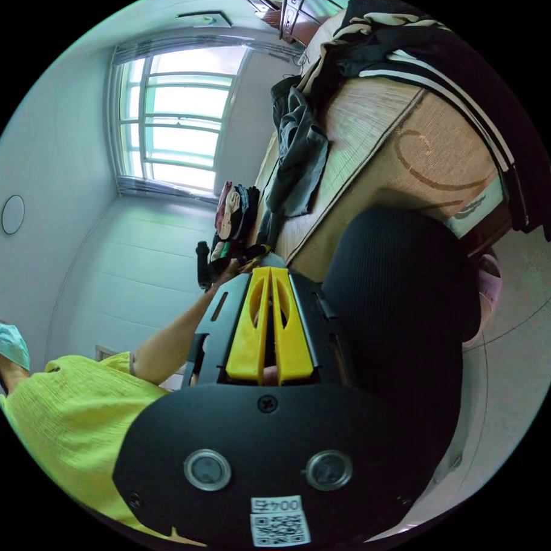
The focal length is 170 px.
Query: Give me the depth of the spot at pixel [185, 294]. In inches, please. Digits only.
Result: 92.0
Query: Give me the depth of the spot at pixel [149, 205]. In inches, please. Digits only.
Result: 105.4
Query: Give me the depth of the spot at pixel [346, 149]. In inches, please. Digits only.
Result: 9.5
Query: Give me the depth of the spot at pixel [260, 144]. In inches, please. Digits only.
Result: 84.5
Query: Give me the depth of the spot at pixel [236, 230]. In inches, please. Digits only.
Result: 53.2
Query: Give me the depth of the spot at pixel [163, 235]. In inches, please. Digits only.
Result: 101.2
